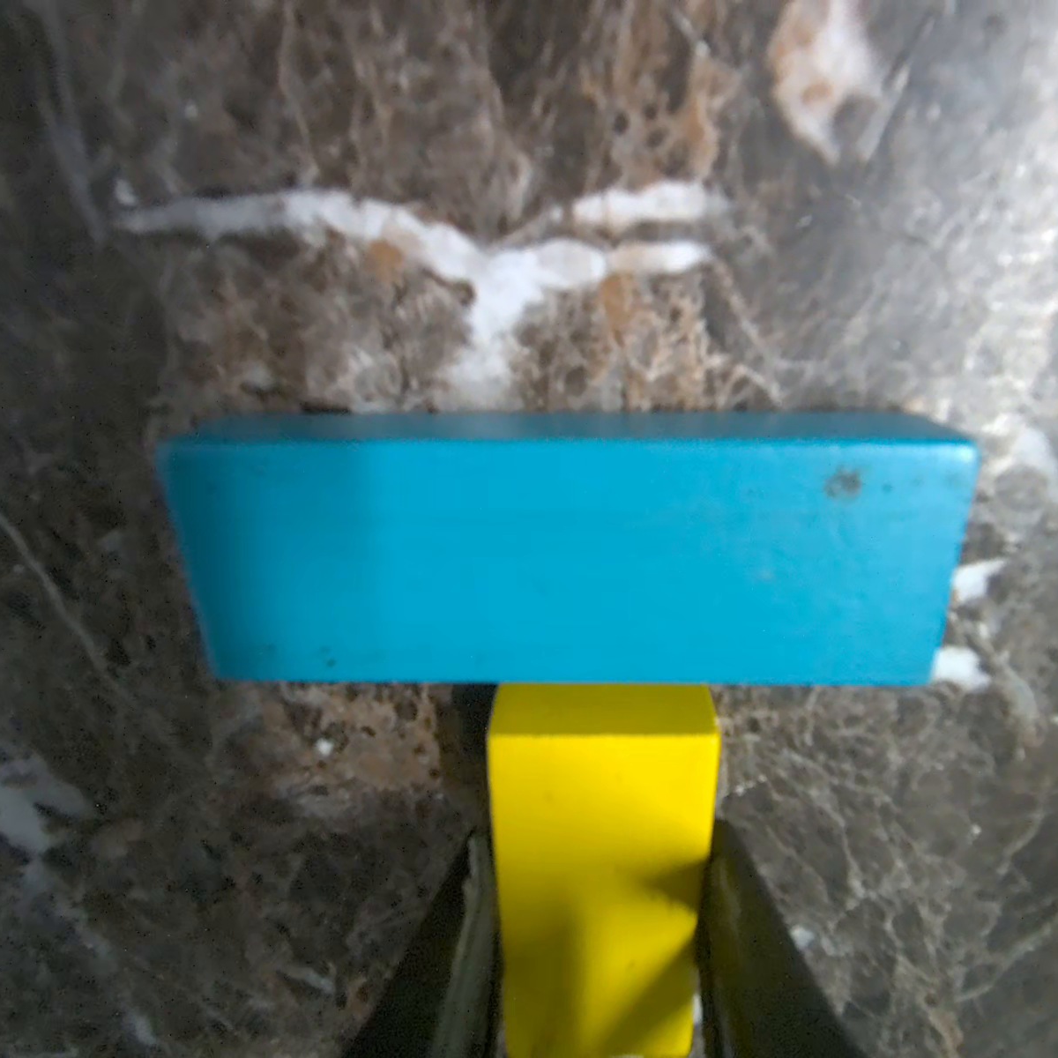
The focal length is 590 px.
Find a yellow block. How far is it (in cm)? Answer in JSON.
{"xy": [604, 758], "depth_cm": 7.7}
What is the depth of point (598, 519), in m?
0.066
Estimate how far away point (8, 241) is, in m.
0.072
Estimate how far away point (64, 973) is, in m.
0.115
